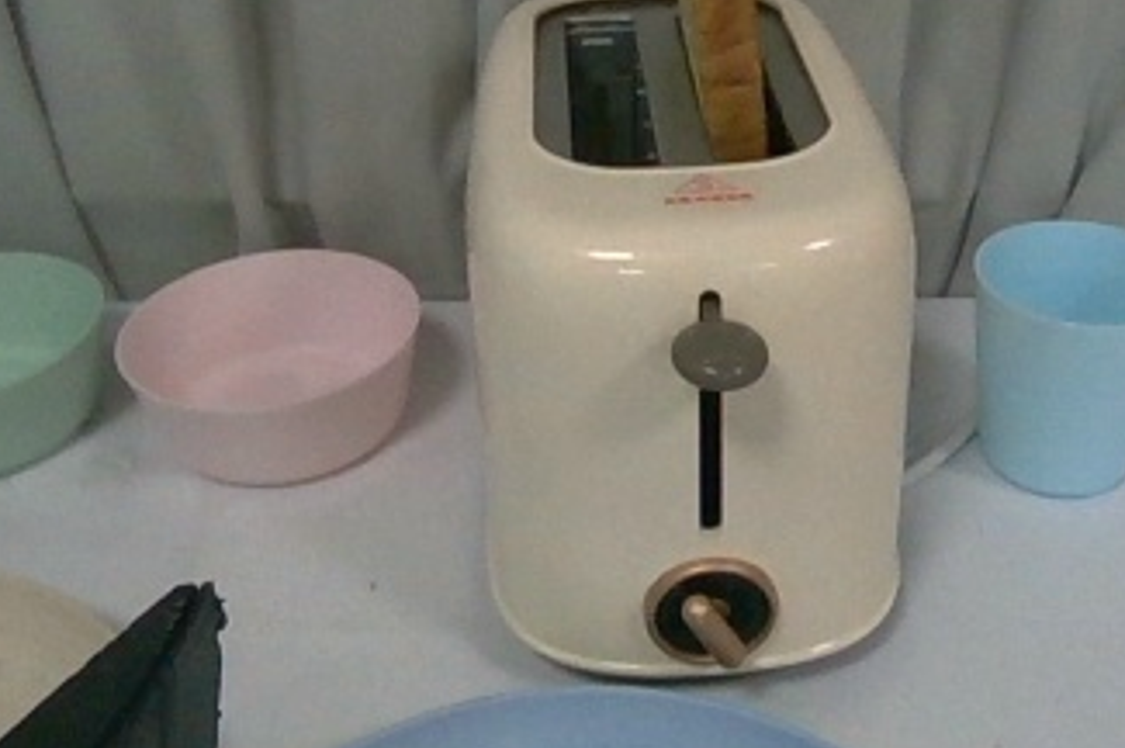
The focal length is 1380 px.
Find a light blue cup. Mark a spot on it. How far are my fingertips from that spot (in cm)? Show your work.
Where the fingertips would meet: pixel (726, 593), depth ≈ 10.0 cm
Light blue cup: pixel (1050, 372), depth ≈ 47.6 cm
Ahead = object depth - fingertip depth = 47.6 - 10.0 = 37.6 cm
Right of the fingertips ≈ 14.1 cm
Down from the fingertips ≈ 0.8 cm
Distance = sqrt(ahead^2 + right^2 + down^2) = sqrt(37.6^2 + 14.1^2 + 0.8^2) = 40.2 cm
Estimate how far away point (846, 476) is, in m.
0.389
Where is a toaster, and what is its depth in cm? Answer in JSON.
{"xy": [690, 320], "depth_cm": 35.7}
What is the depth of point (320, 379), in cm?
57.9
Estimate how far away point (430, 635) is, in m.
0.454
